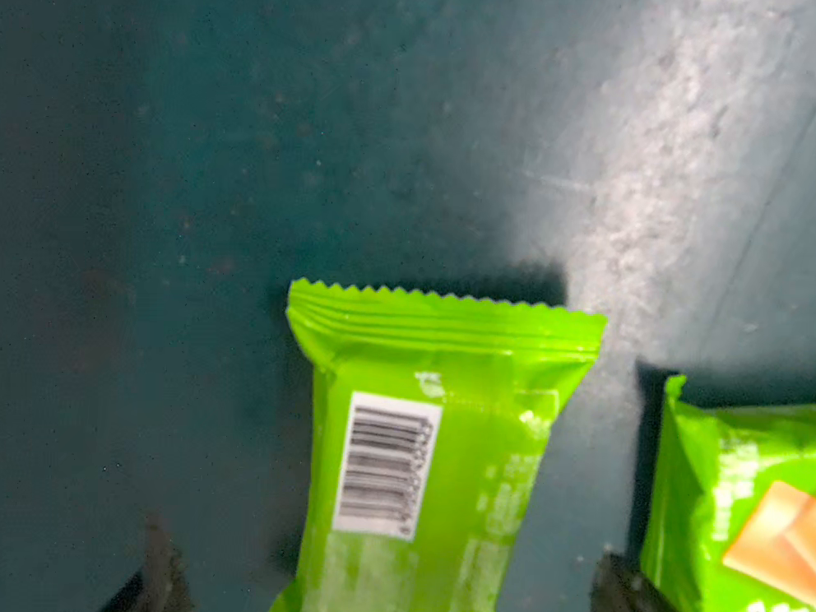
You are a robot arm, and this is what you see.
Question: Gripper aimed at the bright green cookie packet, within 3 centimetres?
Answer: Yes.

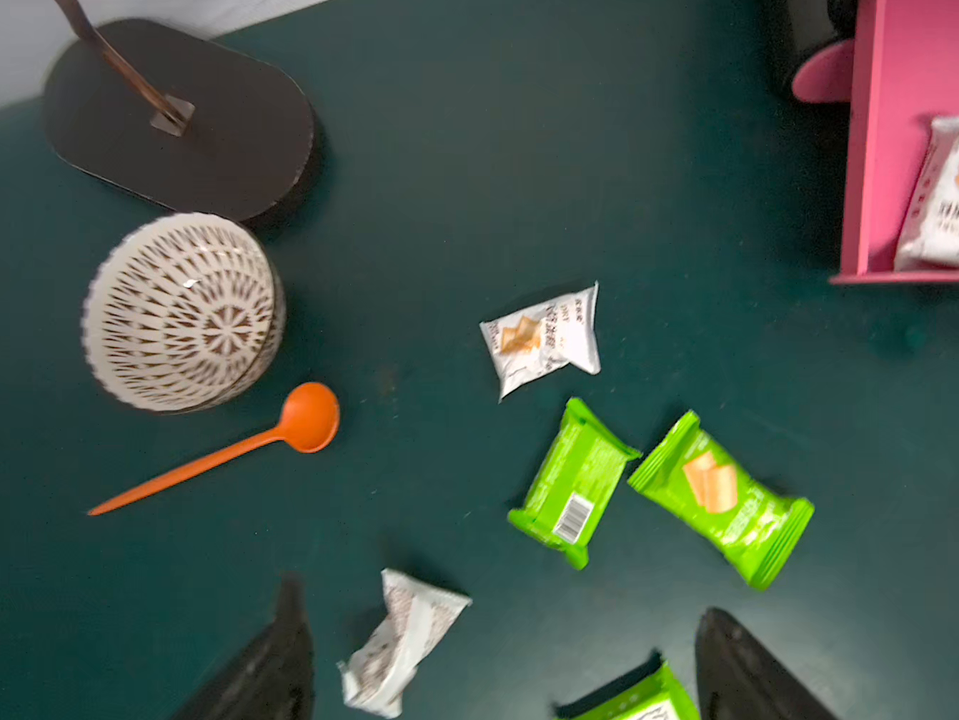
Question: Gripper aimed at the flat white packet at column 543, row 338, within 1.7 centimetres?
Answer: No.

